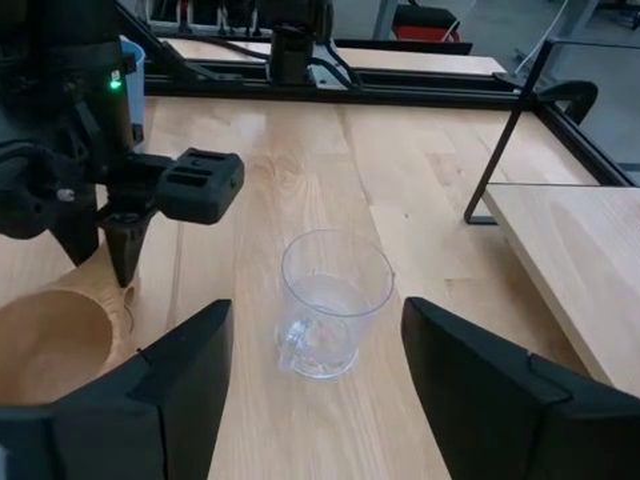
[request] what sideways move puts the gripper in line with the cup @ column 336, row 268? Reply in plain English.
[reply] To line the gripper up with the cup @ column 336, row 268, it needs to move 3.3 centimeters to the right.
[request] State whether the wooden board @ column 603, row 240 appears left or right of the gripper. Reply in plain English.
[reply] The lateral correction needed for the wooden board @ column 603, row 240 is to the right.
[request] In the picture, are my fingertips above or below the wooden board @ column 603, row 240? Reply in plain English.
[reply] In the picture, the fingertips are below the wooden board @ column 603, row 240.
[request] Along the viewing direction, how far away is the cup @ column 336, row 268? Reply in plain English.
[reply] Looking through the camera, the cup @ column 336, row 268 is about 30.7 centimeters away.
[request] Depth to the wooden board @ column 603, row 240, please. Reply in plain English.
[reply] The wooden board @ column 603, row 240 is at a depth of 37.2 centimeters.
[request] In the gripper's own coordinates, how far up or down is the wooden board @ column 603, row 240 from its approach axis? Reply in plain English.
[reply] For the arm to point straight at the wooden board @ column 603, row 240, its up/down shift in the end effector's frame is 7.4 centimeters down.
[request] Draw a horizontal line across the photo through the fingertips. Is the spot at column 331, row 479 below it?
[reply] Yes.
